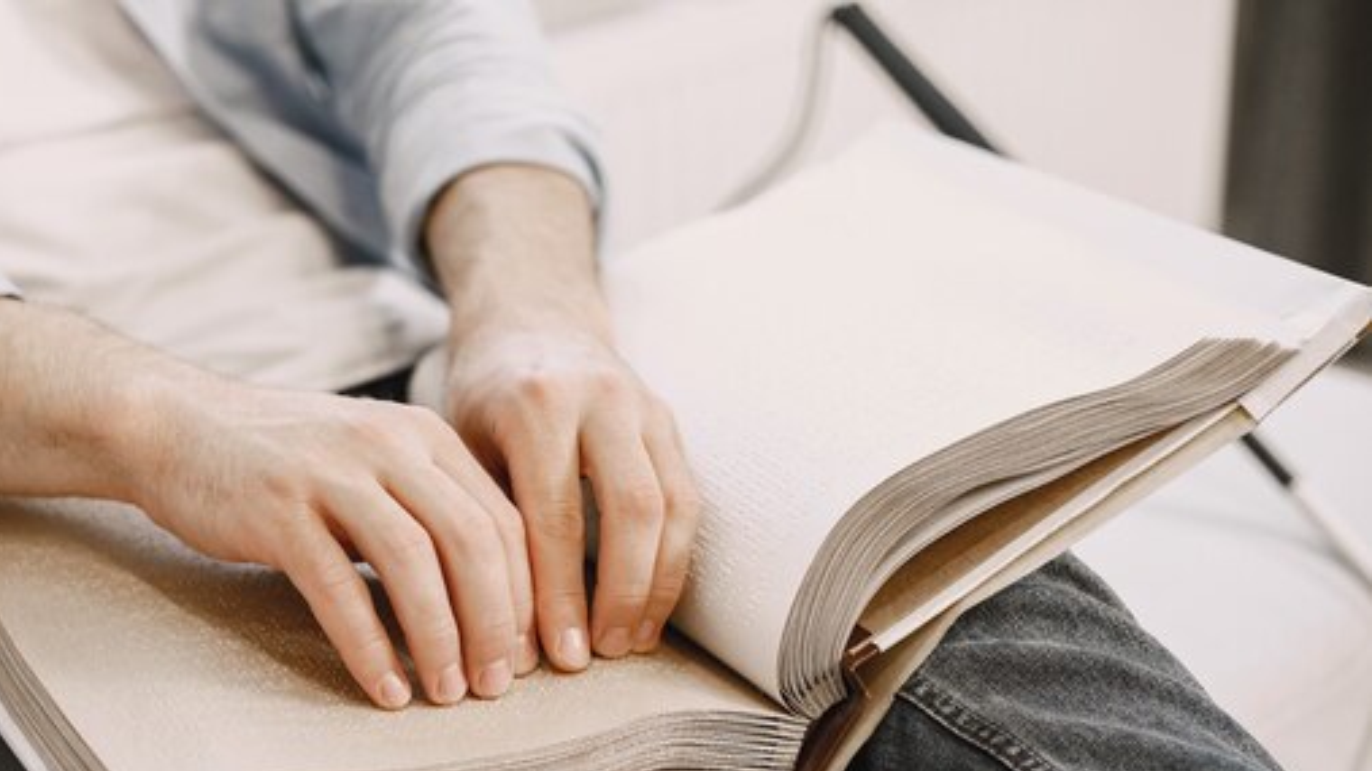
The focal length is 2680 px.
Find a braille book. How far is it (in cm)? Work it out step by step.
Position in the image: (813, 564)
Edge pixels: (33, 769), (1343, 282)
Apparent size = √((1343 − 33)² + (769 − 282)²) = 1398 px
Physical size ≈ 49.5 cm
Distance from the camera = focal length × physical size / apparent size = 2680 × 49.5 / 1398 = 94.9 cm
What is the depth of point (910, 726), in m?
0.987
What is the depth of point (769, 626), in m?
0.930
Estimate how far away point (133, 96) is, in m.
1.263
